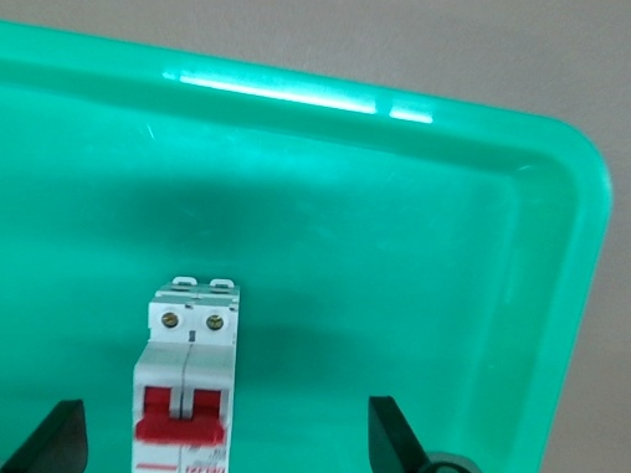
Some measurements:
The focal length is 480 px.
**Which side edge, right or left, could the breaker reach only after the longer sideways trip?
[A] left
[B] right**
B

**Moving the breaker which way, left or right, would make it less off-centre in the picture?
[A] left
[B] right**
B

